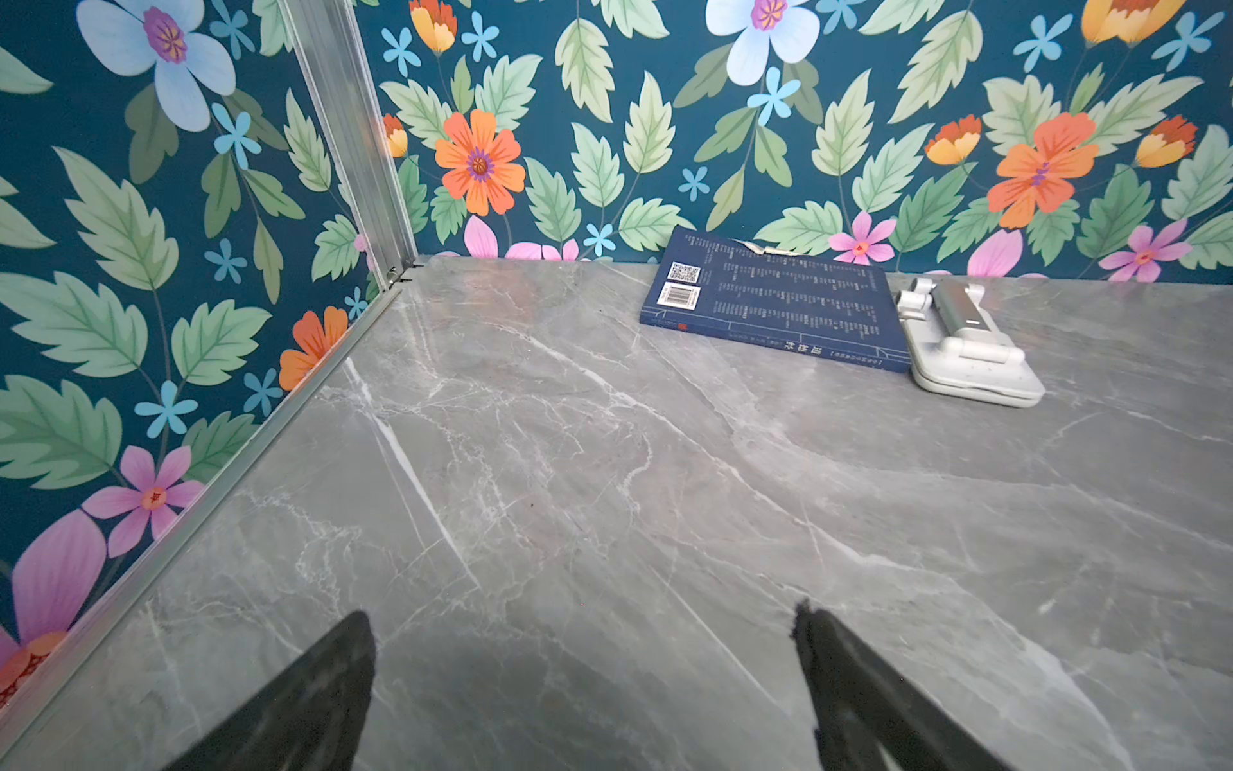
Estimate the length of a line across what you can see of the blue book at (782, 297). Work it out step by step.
Physical size ≈ 18.4 cm
Opposite edges: (657, 274), (898, 320)
Apparent size = √((898 − 657)² + (320 − 274)²) = 245 px
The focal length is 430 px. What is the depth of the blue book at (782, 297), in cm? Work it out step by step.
Depth = focal length × physical size / apparent size = 430 × 18.4 / 245 = 32.3 cm
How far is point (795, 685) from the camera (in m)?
0.163
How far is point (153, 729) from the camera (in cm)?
15.7
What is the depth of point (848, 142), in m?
0.372
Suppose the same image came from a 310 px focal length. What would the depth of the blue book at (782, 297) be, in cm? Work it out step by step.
Depth = focal length × physical size / apparent size = 310 × 18.4 / 245 = 23.3 cm
